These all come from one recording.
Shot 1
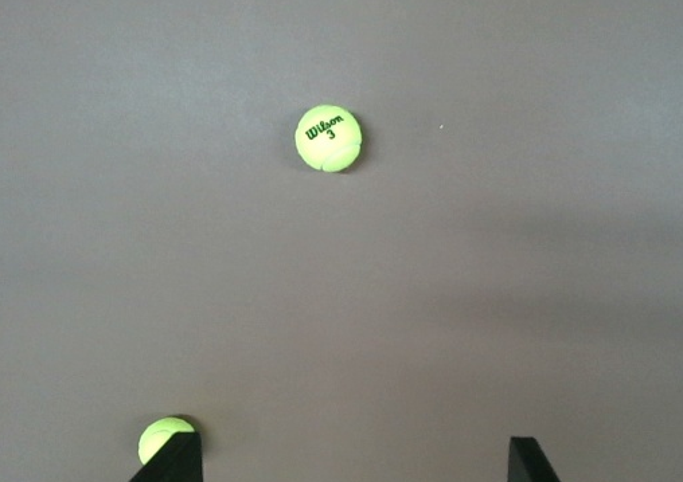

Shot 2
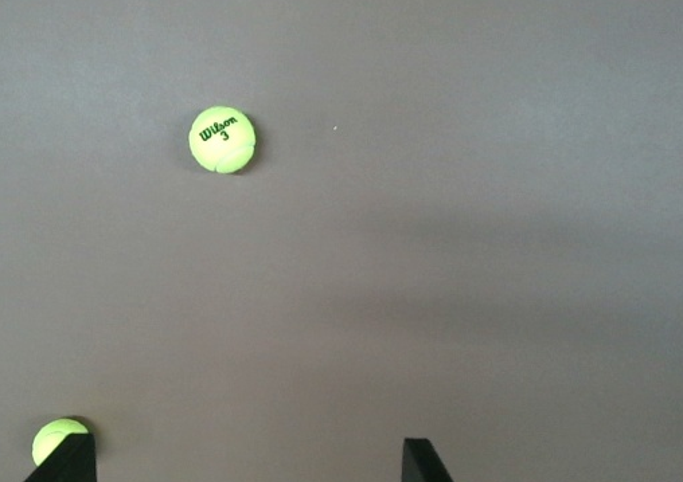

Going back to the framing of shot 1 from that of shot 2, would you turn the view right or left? Left
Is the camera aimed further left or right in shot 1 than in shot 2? Left
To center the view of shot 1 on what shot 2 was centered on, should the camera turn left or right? Right
